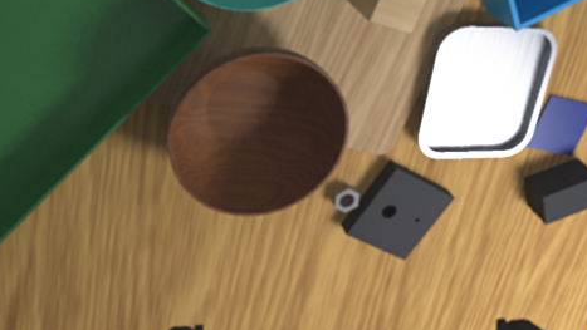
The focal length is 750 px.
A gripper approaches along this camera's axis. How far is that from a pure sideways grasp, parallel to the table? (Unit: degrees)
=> 55°
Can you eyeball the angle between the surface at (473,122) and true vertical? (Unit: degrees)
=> 90°
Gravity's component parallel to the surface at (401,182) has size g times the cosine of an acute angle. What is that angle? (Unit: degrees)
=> 90°
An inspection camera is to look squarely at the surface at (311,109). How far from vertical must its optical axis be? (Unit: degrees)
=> 43°
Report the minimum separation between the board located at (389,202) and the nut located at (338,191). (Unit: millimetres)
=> 5 mm
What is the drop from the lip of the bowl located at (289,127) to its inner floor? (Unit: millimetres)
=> 46 mm
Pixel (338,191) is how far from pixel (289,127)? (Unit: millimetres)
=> 78 mm
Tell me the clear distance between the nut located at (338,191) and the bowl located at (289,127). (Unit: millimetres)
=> 57 mm
